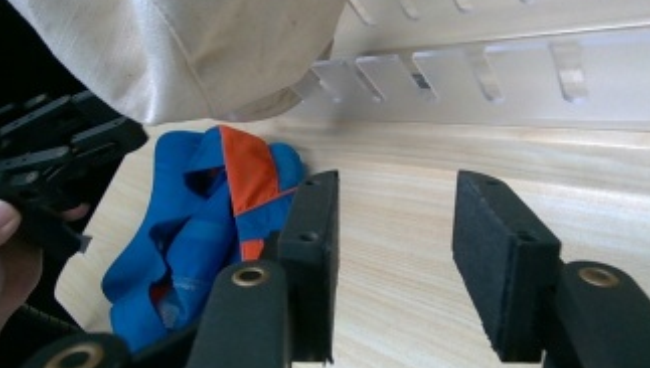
**Question:** Does the blue cloth near (x=202, y=230) appear deeper in the image than pixel (x=327, y=186)?
**Answer:** Yes

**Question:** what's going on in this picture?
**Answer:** an open black gripper is over a pale wooden surface with a bundled blue and orange fabric item, some cream fabric and a clear slotted plastic piece, while a hand and another black device show at the left.

**Question:** Pixel (x=67, y=314) nearer to the lens than pixel (x=19, y=5)?
**Answer:** No

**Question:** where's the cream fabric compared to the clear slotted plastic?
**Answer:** the cream fabric is next to the clear plastic, on its left.

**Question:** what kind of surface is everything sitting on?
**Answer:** it's a light wood-grain surface.

**Question:** Tell me the distance from the camera to pixel (x=258, y=149). I need it in centimeters.
**Answer:** It's roughly 32.5cm from the lens.

